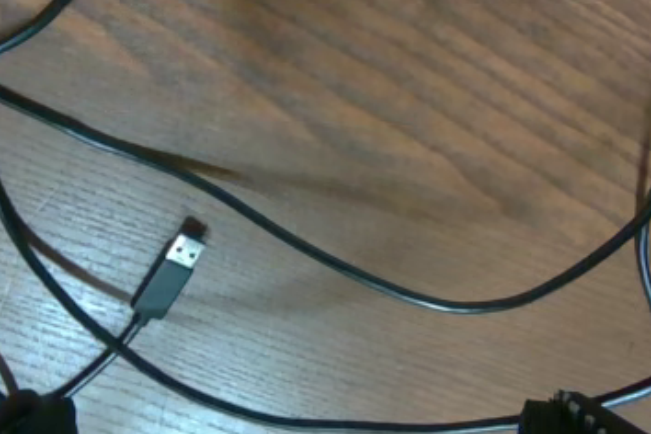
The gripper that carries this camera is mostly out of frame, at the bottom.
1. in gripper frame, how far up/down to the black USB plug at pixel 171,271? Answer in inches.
down 2.1 in
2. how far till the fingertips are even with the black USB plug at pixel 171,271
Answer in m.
around 0.137 m
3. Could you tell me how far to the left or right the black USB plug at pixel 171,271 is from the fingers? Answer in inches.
left 2.0 in
